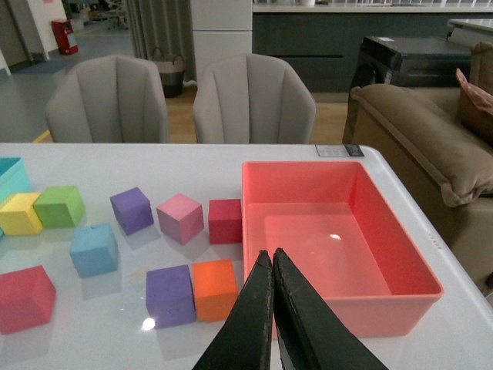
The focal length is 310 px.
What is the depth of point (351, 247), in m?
0.567
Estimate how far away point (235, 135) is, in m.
1.207
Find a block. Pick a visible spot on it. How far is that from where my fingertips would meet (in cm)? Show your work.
Where the fingertips would meet: pixel (270, 257), depth ≈ 10.0 cm
Block: pixel (28, 292), depth ≈ 40.8 cm
Forward = object depth − fingertip depth = 40.8 − 10.0 = 30.8 cm
Right of the fingertips ≈ -30.1 cm
Down from the fingertips ≈ 11.7 cm
Distance = √(forward² + right² + down²) = √(30.8² + (-30.1)² + 11.7²) = 44.6 cm
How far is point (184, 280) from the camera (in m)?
0.426
